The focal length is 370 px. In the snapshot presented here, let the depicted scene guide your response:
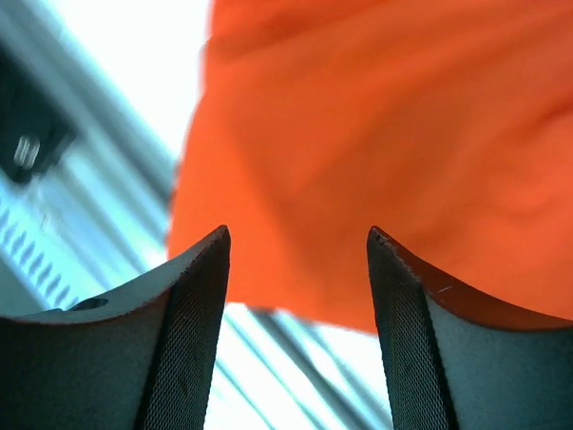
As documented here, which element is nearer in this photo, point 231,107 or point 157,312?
point 157,312

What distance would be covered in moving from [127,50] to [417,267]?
0.270 m

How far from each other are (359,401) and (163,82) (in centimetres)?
26.8

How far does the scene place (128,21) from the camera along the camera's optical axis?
0.275 meters

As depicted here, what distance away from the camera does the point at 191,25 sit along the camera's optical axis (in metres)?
0.266

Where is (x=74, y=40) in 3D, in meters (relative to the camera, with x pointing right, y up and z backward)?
(-0.159, 0.131, -0.284)

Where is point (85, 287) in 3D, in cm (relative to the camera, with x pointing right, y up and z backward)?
(-15.7, -5.7, -29.2)

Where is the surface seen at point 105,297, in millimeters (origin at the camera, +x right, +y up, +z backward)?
(-38, -18, -80)

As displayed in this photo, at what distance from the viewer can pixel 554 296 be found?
0.739ft

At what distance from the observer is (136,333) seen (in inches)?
2.66

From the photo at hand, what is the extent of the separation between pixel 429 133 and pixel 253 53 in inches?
4.92

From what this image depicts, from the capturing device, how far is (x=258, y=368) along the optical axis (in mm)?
268

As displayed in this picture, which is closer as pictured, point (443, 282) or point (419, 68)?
point (443, 282)

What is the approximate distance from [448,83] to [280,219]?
0.137 meters

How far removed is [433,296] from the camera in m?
0.078

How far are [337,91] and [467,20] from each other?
8.9 centimetres

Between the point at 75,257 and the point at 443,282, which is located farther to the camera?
the point at 75,257

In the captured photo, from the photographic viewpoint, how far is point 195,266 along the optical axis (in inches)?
3.93

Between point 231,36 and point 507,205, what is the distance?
211 mm

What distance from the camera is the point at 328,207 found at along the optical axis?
243 mm

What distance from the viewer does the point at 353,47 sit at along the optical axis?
0.235 metres
